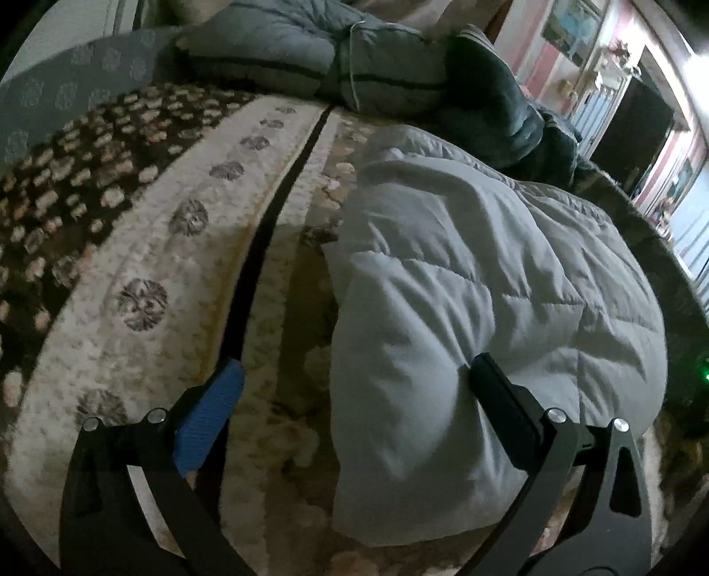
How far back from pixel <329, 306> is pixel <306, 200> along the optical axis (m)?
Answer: Approximately 0.084 m.
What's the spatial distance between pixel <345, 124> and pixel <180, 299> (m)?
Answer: The distance is about 0.527 m.
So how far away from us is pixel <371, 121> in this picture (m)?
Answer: Somewhere near 0.616 m.
